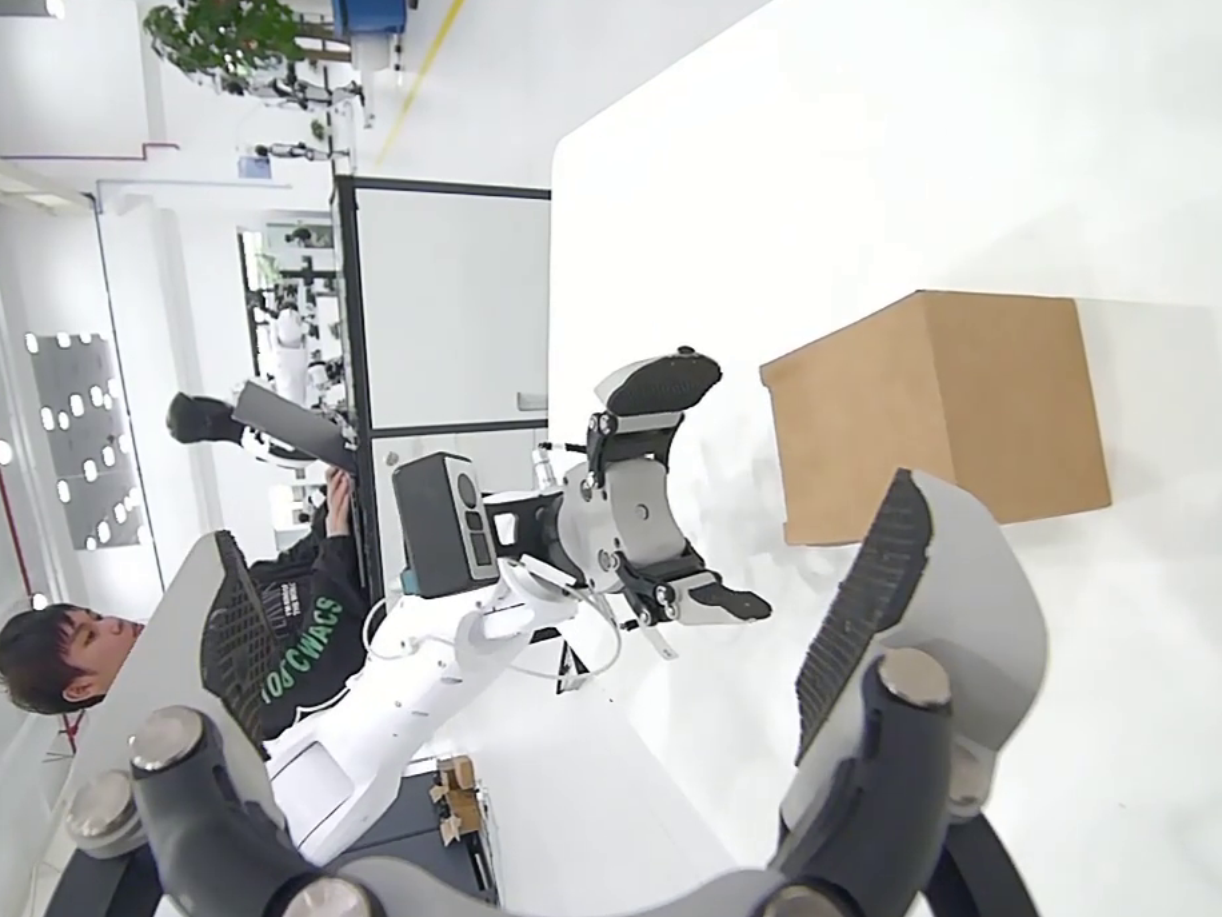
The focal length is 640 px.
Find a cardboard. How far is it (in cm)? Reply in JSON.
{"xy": [971, 390], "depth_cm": 21.0}
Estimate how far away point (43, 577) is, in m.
5.617
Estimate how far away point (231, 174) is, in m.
5.263
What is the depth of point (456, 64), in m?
3.502
